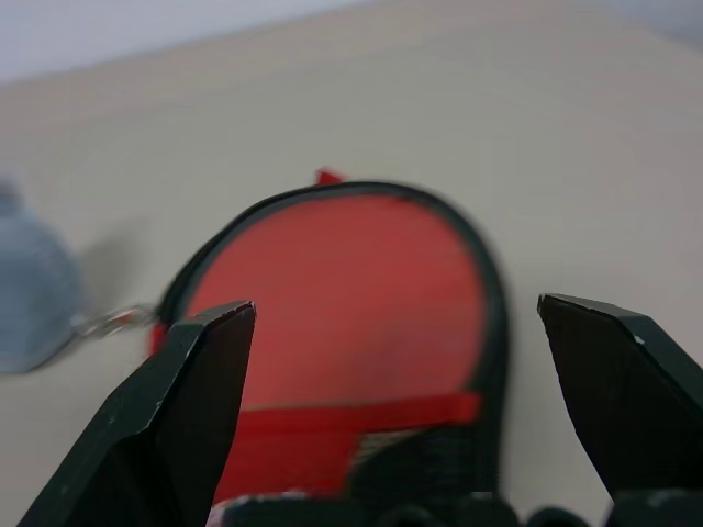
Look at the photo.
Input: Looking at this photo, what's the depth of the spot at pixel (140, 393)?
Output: 6.3cm
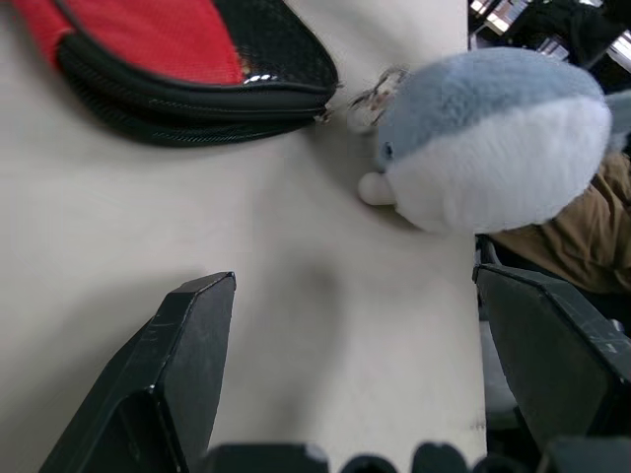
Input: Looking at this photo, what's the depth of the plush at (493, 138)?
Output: 12.6cm
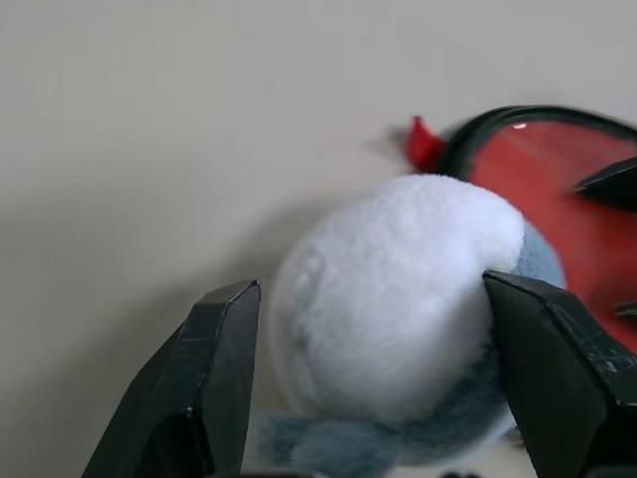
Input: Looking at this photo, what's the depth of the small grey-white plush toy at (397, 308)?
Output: 8.7cm
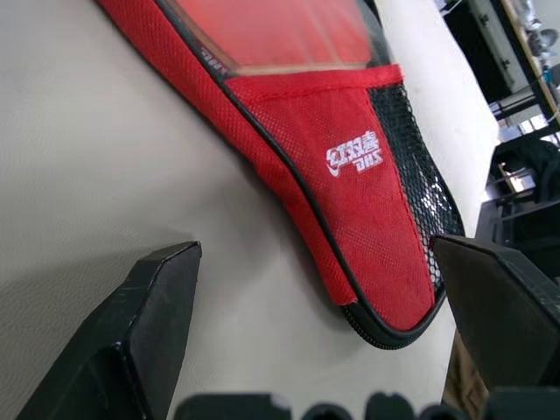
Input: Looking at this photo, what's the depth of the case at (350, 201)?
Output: 13.3cm
